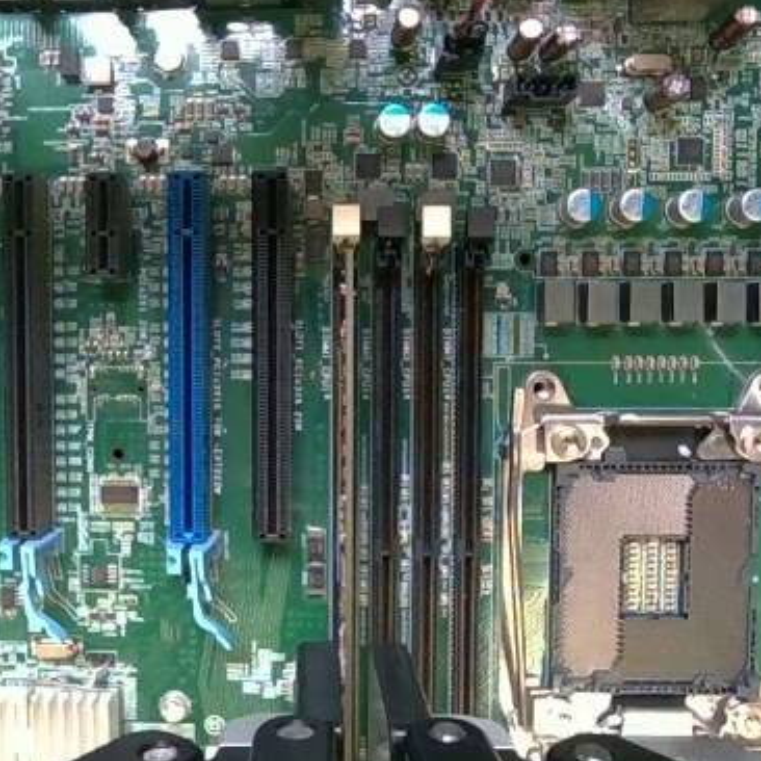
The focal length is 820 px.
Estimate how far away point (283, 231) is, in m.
0.20
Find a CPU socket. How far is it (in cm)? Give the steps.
Position in the image: (655, 574)
Edges: (657, 410), (657, 735)
Size in the image = 735 − 410 = 325 px
Actual size ≈ 8.2 cm
Depth = focal length × actual size ÷ size in the image = 820 × 8.2 ÷ 325 = 20.7 cm
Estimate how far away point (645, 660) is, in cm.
20.6
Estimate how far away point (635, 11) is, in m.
0.20
